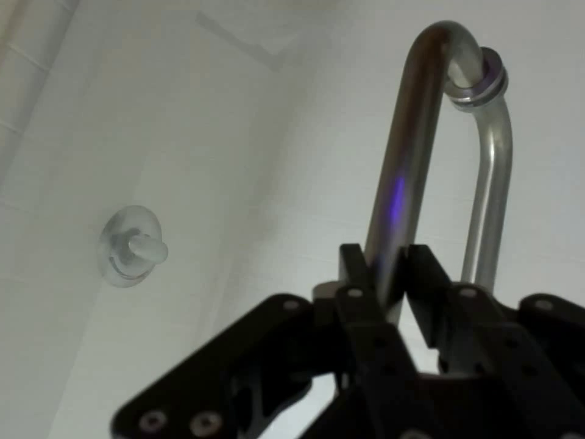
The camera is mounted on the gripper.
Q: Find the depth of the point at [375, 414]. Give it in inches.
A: 2.9 inches
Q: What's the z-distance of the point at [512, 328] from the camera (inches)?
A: 4.0 inches
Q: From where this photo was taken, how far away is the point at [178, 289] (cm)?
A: 101.2 centimeters
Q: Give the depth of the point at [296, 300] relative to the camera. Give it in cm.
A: 12.1 centimeters
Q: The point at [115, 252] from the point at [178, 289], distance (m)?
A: 0.180 meters
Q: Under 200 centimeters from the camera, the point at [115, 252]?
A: yes
